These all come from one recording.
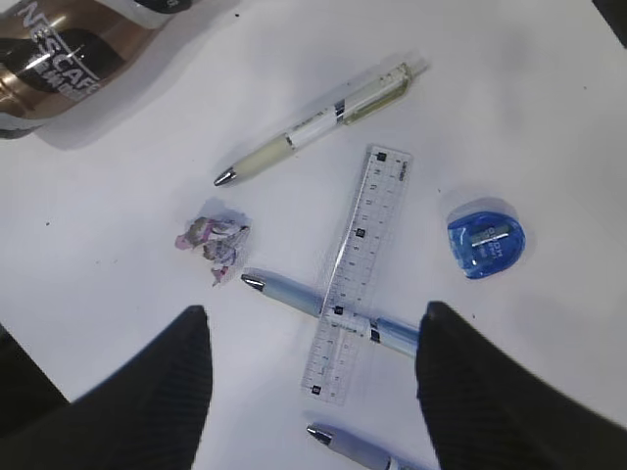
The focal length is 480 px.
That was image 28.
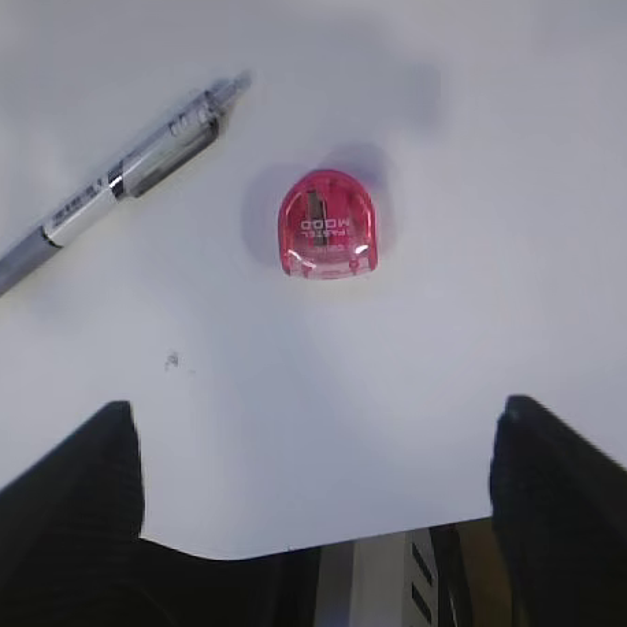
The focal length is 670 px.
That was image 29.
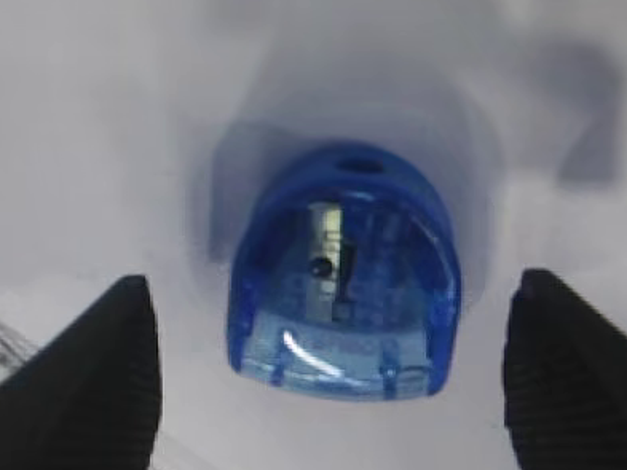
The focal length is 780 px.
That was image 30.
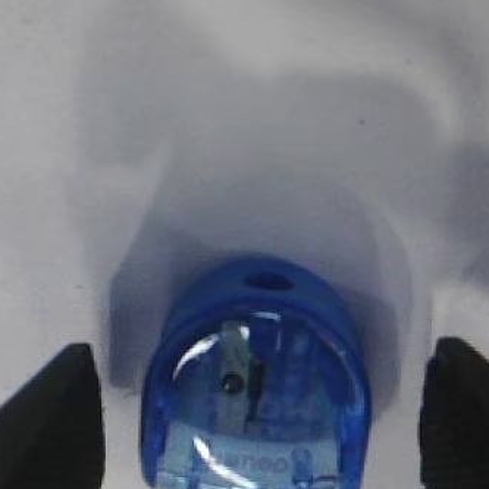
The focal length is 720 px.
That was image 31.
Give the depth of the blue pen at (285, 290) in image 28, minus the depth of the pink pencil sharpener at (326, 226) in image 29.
5.9 centimetres
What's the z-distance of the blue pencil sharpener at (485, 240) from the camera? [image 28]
28.5 centimetres
